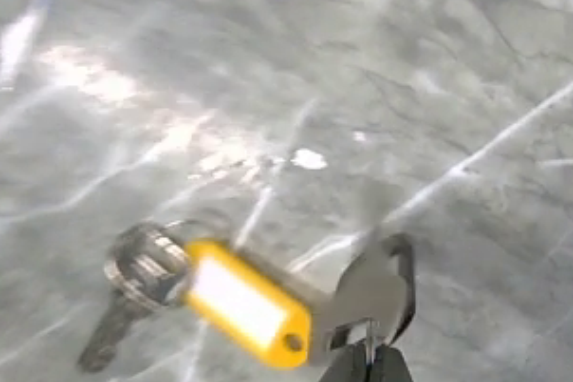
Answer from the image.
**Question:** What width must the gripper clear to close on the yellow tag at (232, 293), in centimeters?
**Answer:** 2.1 centimetres.

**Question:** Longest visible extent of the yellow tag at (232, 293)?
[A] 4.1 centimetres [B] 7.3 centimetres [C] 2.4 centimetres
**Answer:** [A]

